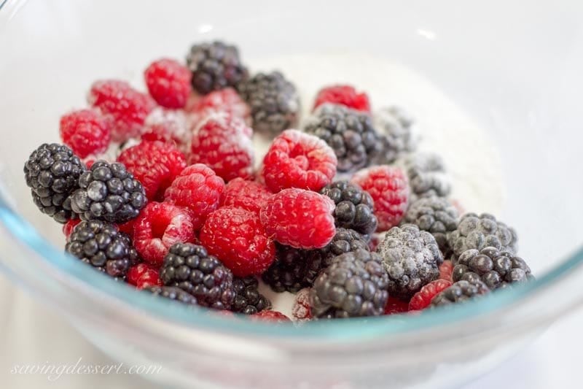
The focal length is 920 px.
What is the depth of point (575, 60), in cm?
34.0
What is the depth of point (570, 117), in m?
0.330
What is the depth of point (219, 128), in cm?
28.9
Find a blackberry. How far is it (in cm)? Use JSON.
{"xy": [491, 268], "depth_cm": 25.3}
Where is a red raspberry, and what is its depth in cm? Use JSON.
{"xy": [299, 162], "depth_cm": 27.6}
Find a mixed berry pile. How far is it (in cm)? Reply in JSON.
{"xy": [275, 213], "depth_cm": 25.6}
